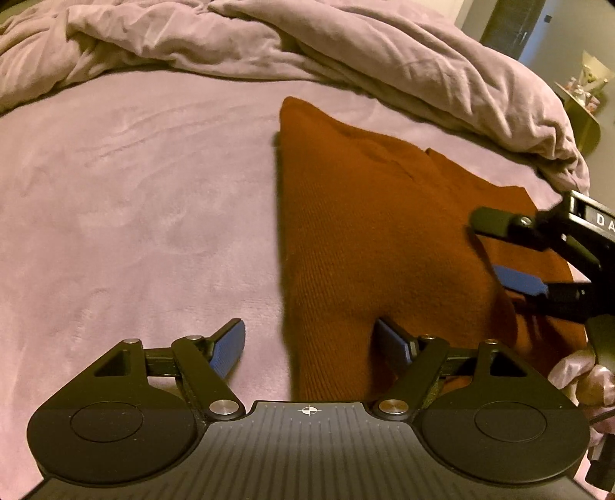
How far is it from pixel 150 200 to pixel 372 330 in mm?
203

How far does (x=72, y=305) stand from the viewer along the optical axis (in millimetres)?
150

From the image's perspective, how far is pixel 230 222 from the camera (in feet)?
0.709

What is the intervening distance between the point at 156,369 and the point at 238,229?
0.142 m

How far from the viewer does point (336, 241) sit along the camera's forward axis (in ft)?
0.524

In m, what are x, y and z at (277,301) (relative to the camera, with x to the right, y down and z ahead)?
(-0.020, 0.030, 0.184)

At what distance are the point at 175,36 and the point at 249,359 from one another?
483 mm

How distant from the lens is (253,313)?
17.6cm

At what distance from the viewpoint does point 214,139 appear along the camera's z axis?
0.275 m

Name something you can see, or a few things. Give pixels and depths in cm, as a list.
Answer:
- orange cloth (365,230): 16.0 cm
- bed (135,199): 21.5 cm

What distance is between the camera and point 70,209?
0.194 m

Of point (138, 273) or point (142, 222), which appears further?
point (142, 222)

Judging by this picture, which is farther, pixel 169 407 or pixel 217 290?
pixel 217 290

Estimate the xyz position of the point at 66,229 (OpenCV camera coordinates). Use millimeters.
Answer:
(-208, -21, 182)

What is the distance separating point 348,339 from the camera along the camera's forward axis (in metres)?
0.137

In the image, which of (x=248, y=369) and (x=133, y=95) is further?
(x=133, y=95)

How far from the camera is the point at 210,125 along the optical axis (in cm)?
29.0

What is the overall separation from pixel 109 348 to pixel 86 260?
0.077 meters
